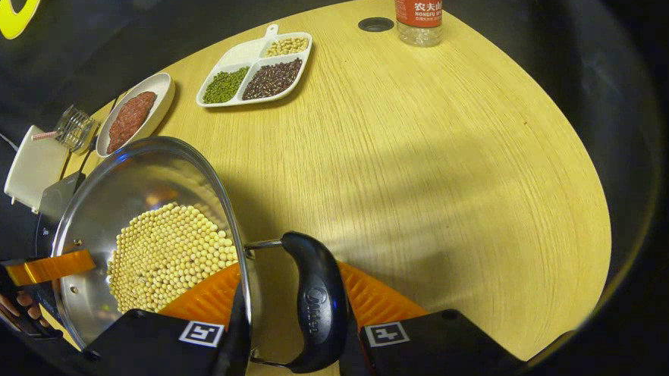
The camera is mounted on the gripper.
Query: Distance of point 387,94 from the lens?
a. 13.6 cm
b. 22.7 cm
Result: b
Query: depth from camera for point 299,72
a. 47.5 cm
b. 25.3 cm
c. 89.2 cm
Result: b
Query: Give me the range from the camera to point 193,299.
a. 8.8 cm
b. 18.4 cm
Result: a
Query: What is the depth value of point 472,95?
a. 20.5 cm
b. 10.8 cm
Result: a
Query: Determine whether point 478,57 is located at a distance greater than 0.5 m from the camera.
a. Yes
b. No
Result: b
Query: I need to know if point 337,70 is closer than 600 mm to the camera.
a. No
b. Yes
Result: b
